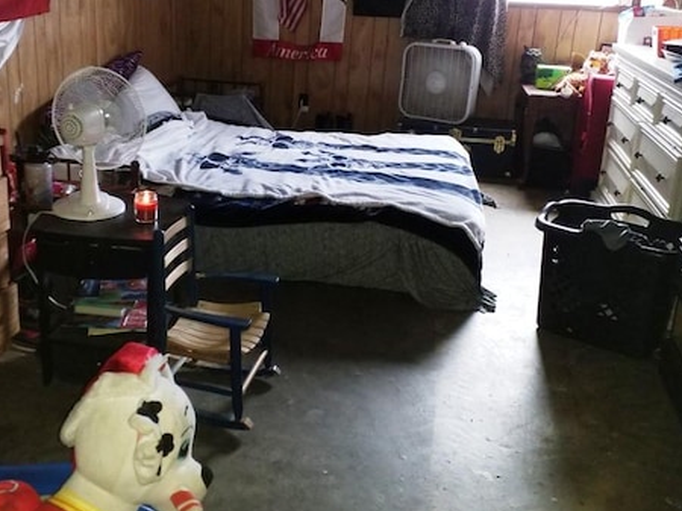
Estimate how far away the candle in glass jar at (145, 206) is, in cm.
247.1
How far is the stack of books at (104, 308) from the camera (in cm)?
263.1
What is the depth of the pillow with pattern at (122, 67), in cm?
430.5
